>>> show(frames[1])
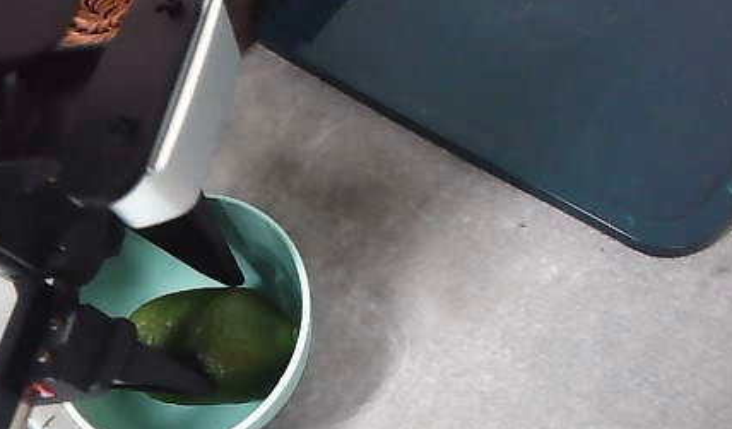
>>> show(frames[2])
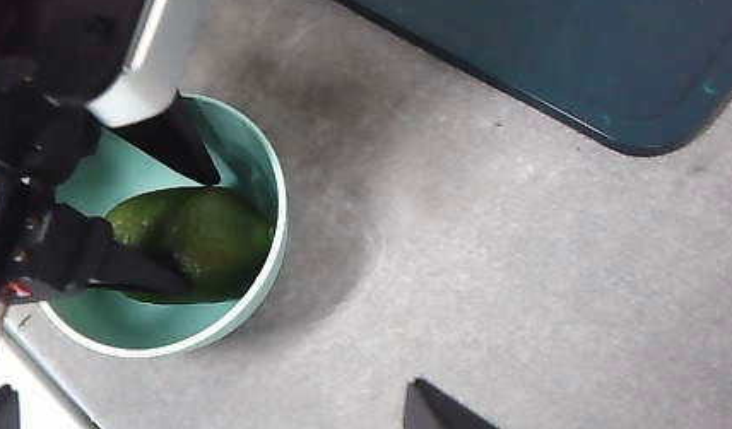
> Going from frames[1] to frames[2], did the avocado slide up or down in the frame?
up
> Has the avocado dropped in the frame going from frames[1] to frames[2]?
no
